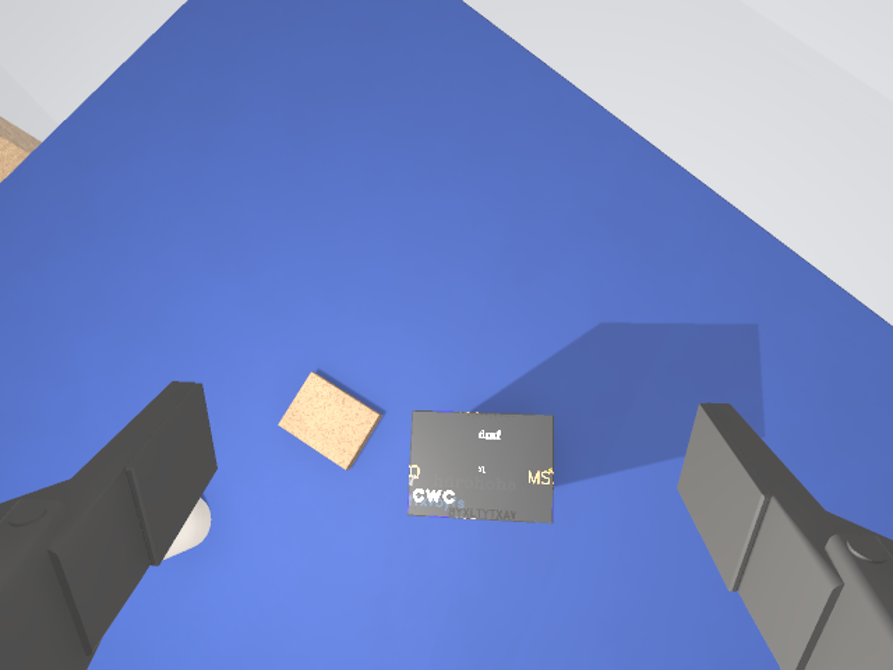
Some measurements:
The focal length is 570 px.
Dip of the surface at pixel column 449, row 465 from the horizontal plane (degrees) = 0
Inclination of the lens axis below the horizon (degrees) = 77
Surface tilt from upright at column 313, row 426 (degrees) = 90
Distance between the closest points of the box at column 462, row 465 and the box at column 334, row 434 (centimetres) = 7.3
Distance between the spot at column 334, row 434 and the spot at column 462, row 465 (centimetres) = 26.0
